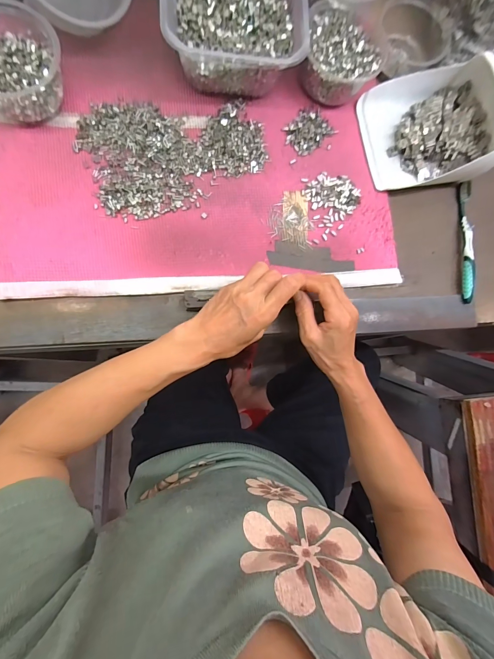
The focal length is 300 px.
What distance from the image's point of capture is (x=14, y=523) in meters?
0.214

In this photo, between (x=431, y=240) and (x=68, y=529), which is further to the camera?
(x=431, y=240)

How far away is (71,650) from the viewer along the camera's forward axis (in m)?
0.154

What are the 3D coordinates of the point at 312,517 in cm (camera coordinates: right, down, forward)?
(6.5, 18.8, 29.6)

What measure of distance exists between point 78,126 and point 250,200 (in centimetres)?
23.8

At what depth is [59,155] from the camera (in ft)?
1.263

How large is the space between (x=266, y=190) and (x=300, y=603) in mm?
441

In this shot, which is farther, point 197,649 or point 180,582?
point 180,582

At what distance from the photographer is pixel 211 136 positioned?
16.33 inches

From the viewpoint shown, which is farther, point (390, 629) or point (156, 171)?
point (156, 171)

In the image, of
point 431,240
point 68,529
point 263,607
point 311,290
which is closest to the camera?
point 263,607

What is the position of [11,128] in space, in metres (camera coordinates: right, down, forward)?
(-0.296, -0.251, 0.383)

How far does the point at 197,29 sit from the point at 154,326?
0.372 meters

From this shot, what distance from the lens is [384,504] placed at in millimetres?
371

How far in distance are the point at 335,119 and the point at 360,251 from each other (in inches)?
7.81

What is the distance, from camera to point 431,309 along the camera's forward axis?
444 mm

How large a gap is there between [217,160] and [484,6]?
0.414 metres

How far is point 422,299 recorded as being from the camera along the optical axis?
0.443m

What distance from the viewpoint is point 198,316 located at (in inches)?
13.07

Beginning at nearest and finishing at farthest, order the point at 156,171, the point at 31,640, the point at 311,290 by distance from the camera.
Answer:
the point at 31,640, the point at 311,290, the point at 156,171

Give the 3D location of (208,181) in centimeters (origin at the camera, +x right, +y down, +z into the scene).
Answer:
(-5.2, -19.7, 41.1)

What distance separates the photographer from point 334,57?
41.2 centimetres

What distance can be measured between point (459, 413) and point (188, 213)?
0.530m
